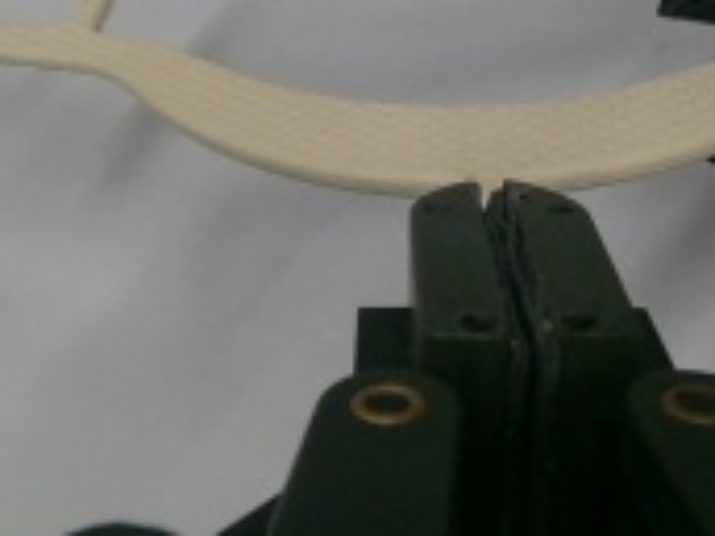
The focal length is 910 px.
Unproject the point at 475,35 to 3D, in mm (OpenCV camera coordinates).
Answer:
(26, -52, 196)

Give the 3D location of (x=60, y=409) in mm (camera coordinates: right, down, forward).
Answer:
(-61, 29, 192)

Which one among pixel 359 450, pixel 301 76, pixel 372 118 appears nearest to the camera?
pixel 359 450

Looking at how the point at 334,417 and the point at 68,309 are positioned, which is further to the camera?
the point at 68,309

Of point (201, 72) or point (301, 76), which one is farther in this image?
point (301, 76)

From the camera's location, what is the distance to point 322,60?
0.660 ft

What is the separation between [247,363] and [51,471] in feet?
0.15

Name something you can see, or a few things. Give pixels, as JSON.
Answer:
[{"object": "hanger", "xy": [351, 135]}]

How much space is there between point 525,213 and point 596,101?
0.04m

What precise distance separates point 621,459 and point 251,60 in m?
0.15

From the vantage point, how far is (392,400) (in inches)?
2.89

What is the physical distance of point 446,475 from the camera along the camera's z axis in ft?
0.21

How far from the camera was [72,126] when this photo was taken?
8.17 inches

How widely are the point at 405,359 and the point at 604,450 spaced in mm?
20

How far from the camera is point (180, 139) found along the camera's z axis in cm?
20.2

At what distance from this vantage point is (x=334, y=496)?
0.06 meters

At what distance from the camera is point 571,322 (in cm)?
7.7

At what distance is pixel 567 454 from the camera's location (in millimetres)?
76
